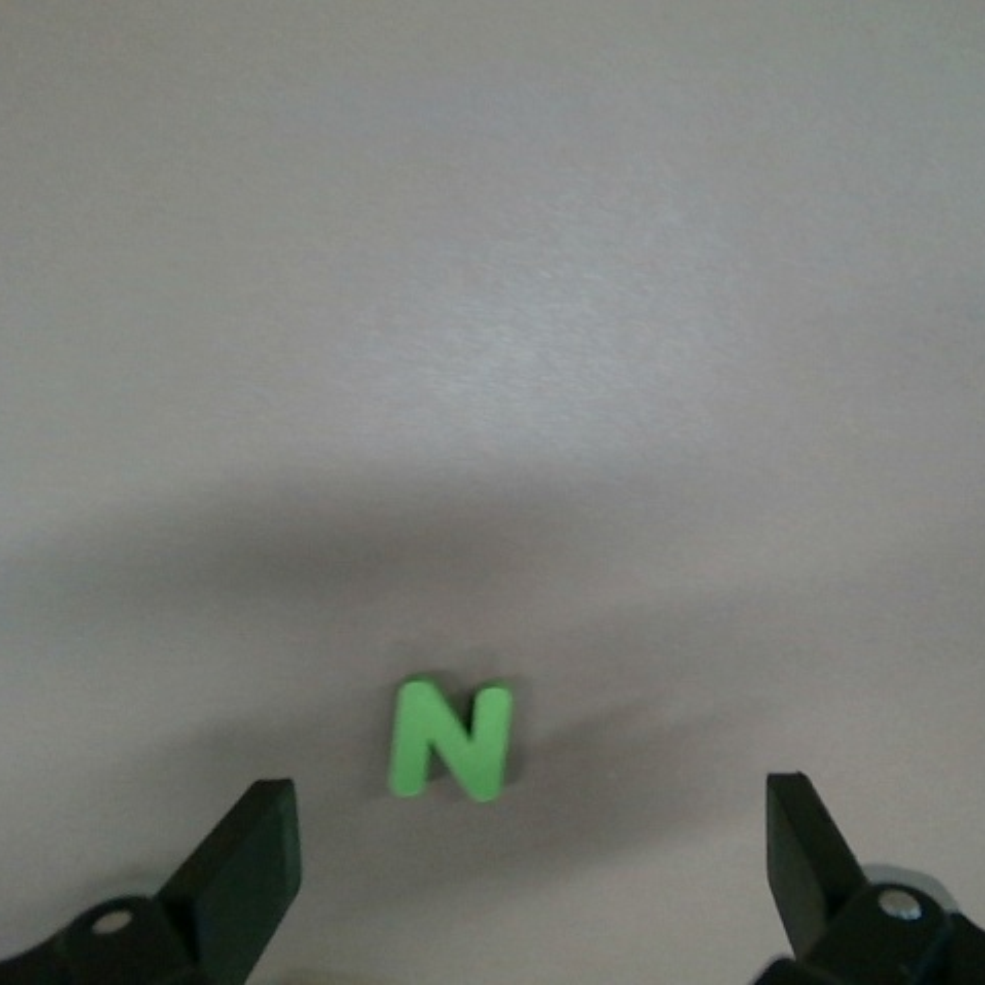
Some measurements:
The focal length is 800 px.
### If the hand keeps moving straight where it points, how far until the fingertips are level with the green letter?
3.7 centimetres.

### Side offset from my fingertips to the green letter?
Left by 1.8 centimetres.

